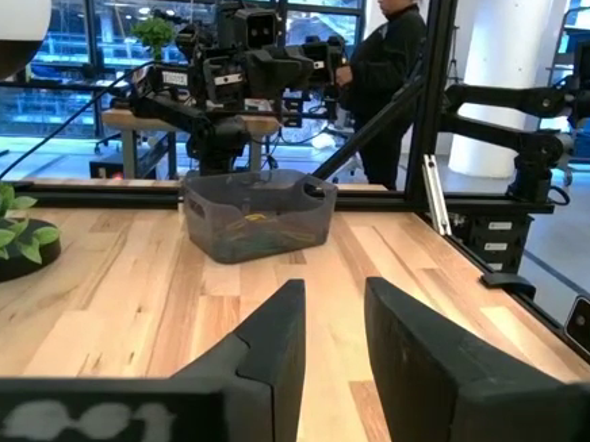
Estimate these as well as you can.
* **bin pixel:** [223, 238]
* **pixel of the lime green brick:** Not in frame.
